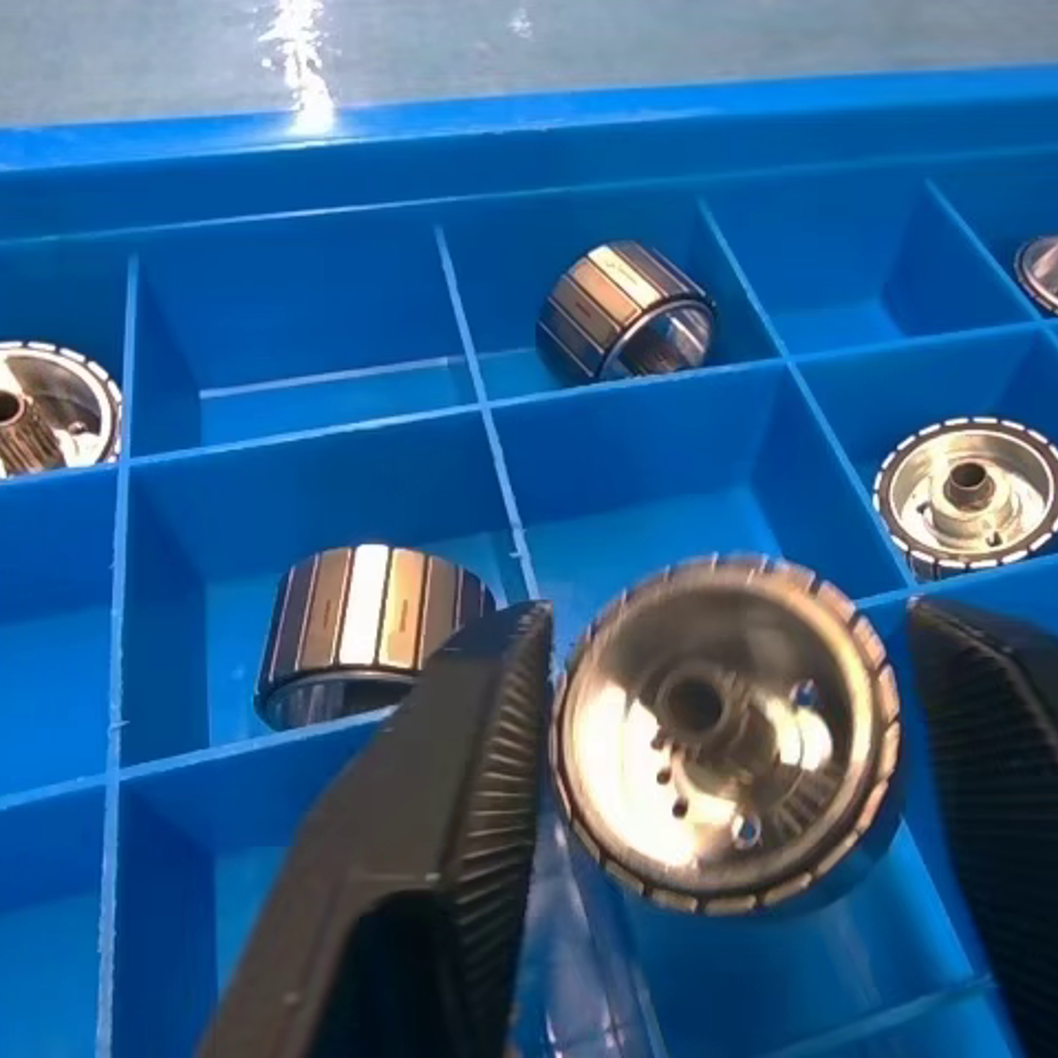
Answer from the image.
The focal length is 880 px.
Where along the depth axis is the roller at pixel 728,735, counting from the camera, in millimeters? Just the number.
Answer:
96
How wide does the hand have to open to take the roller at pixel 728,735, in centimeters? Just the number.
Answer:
3.7
